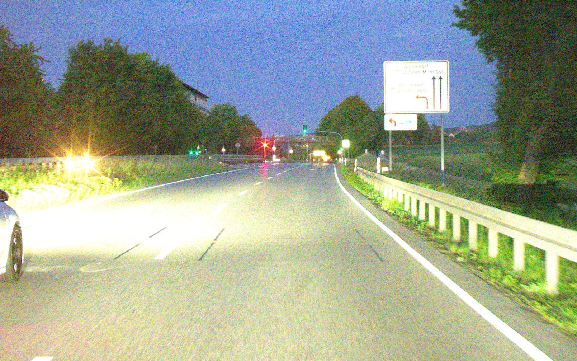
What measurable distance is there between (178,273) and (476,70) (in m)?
34.4

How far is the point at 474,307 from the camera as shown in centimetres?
1175

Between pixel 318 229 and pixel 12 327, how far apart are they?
12.5m

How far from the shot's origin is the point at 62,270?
14712mm

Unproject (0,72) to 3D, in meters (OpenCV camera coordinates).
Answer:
(-18.69, -6.97, 79.64)

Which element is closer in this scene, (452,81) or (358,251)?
(358,251)

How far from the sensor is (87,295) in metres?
12.5

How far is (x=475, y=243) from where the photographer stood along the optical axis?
811 inches

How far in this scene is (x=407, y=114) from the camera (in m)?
47.8

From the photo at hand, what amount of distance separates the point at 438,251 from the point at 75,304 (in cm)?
760

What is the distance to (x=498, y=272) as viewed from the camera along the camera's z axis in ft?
50.5

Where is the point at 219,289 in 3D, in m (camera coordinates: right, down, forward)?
(-0.73, 1.15, 13.01)

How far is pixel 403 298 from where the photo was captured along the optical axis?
1240 cm

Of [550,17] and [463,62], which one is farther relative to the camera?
[463,62]

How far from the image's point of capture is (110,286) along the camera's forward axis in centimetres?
1316

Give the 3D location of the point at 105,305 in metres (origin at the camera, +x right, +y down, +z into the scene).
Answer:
(-1.73, 1.18, 11.66)

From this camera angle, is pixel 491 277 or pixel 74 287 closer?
pixel 74 287

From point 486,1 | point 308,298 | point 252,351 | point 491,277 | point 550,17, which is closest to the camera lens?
point 252,351

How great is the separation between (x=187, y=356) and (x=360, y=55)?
130ft

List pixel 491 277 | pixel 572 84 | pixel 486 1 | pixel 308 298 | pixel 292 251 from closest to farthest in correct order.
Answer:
pixel 308 298 → pixel 491 277 → pixel 292 251 → pixel 572 84 → pixel 486 1

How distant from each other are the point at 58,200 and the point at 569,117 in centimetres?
1222

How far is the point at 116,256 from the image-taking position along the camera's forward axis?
1659 cm

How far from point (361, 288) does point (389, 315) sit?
1.94 meters
